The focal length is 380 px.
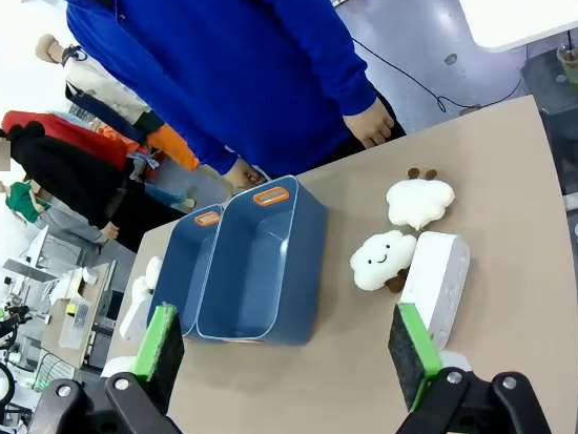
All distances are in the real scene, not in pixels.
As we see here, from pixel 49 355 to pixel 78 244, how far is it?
95.31 inches

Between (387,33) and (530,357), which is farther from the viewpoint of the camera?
(387,33)

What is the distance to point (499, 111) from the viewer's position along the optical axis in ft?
1.679

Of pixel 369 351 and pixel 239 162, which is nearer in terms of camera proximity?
pixel 369 351

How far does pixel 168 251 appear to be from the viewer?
85.3 centimetres

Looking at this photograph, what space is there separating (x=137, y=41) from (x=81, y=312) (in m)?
1.770

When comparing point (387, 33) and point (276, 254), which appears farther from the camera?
point (387, 33)

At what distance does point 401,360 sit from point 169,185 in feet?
12.736

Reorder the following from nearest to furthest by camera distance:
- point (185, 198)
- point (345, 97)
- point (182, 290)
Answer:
point (345, 97), point (182, 290), point (185, 198)

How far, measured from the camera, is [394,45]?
2173 millimetres

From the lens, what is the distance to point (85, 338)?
1.769 metres

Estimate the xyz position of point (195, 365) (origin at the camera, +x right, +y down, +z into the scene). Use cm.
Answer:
(-19.2, 31.1, 74.4)

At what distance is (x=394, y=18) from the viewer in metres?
2.294

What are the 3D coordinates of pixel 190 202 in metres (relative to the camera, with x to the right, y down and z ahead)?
(-0.847, -0.126, 3.229)

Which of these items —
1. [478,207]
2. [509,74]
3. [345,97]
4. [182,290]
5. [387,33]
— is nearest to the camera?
[478,207]

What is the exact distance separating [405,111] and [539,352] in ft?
5.656

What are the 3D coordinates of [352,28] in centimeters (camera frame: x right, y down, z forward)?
(48.4, -139.5, 258.7)

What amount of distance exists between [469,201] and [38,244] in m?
4.009

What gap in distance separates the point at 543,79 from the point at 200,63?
0.981 m

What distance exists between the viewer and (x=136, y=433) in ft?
0.242

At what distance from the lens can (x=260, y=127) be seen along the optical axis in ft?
2.569

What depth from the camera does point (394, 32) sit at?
2232mm

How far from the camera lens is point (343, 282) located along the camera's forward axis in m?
0.591
